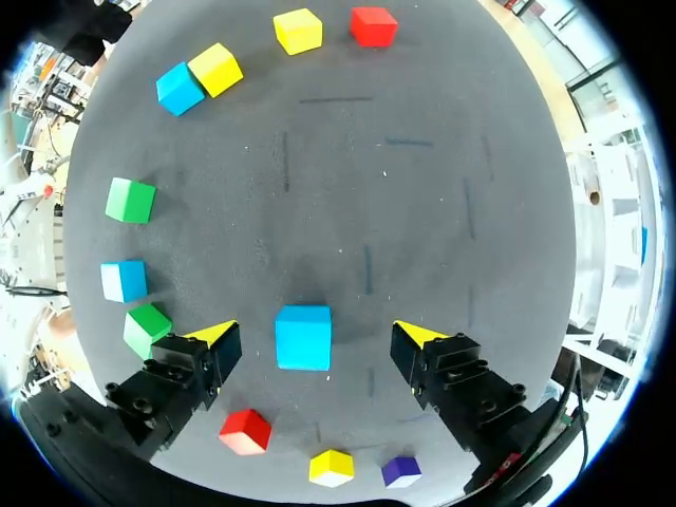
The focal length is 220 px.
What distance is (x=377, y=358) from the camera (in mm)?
141

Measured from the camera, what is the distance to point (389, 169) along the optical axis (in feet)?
0.45

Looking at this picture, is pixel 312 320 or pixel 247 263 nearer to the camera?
pixel 312 320

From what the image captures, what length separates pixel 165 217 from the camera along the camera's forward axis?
5.46 inches

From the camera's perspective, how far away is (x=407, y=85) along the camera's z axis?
0.13 m

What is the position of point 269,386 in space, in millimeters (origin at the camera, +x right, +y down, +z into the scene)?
(-41, 107, 143)

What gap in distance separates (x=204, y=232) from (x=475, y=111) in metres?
0.24

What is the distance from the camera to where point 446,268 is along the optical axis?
0.454 ft

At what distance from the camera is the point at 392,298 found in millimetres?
139

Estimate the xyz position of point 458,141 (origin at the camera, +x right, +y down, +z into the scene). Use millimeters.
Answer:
(104, -81, 134)

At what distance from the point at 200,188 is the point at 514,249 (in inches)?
9.94

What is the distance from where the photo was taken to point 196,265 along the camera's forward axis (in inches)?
5.50

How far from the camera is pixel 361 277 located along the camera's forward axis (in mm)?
139

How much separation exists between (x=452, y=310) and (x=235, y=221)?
16.5 centimetres

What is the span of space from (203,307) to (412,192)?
16.6 centimetres

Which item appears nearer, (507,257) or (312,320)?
(312,320)

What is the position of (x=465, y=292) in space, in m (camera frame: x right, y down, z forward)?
(0.105, 0.034, 0.139)

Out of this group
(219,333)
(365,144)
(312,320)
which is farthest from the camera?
(365,144)

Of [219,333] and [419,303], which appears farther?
[419,303]

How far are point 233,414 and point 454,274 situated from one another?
21.4cm

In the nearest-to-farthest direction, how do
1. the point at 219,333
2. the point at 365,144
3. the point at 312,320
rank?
the point at 219,333, the point at 312,320, the point at 365,144

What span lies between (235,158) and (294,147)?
42 millimetres

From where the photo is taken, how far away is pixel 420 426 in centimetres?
14.4
